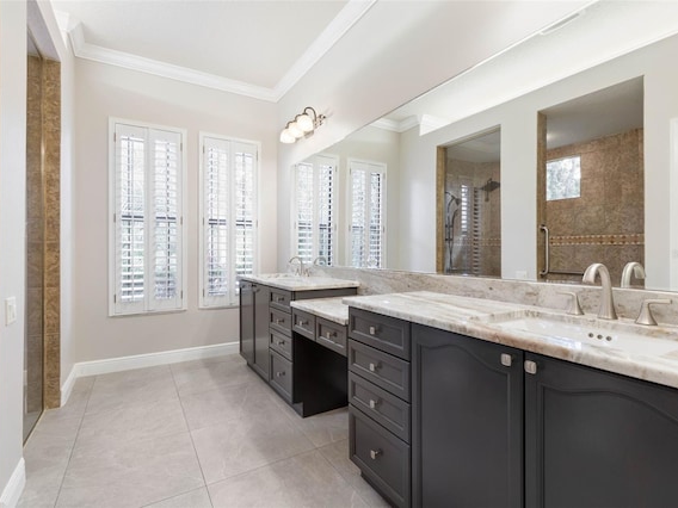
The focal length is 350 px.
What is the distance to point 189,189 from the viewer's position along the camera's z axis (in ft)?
11.9

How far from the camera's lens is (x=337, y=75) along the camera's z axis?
3.04m

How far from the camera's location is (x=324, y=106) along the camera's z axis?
3.25 m

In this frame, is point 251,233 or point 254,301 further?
point 251,233

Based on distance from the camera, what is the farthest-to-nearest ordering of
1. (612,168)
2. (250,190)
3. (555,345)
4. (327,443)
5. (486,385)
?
(250,190)
(327,443)
(612,168)
(486,385)
(555,345)

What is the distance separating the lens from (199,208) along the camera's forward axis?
3.68 meters

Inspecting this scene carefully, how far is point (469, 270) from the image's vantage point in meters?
1.98

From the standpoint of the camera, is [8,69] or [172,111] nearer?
[8,69]

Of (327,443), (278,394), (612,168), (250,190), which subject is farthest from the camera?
(250,190)

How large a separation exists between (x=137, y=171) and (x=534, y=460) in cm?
374

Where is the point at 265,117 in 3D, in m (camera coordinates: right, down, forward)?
(-0.86, -1.59, 4.09)

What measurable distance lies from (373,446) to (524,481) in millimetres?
772

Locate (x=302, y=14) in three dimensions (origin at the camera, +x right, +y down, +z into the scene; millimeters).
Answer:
(-290, -1887, 2771)

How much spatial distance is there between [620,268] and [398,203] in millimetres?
1378

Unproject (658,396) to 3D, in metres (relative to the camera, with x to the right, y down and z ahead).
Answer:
(0.71, 0.32, 0.80)

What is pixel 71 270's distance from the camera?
303 cm

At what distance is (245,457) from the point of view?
6.53ft

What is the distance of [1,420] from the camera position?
146cm

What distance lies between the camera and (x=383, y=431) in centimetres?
160

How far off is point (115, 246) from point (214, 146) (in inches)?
55.9

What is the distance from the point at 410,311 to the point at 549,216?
78 cm

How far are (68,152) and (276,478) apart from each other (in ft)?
9.87

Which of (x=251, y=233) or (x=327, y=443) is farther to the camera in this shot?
(x=251, y=233)
